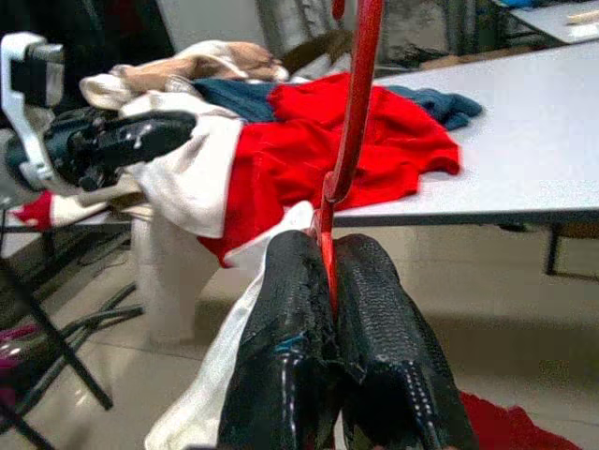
Question: Looking at this photo, what's the depth of pixel [79, 146]? No need to be exact.
Answer: 11 inches

Question: depth of pixel [84, 92]
No need to be exact.
Answer: 23 inches

Question: From the camera's point of view, which is nearer: pixel [285, 203] or pixel [145, 67]?
Answer: Pixel [285, 203]

Question: how far is pixel [79, 146] from pixel [145, 67] in real life
No need to be exact.
Answer: 13 inches

Question: How far is pixel [285, 203] away from pixel [84, 92]? No need to be exact.
Answer: 15 inches

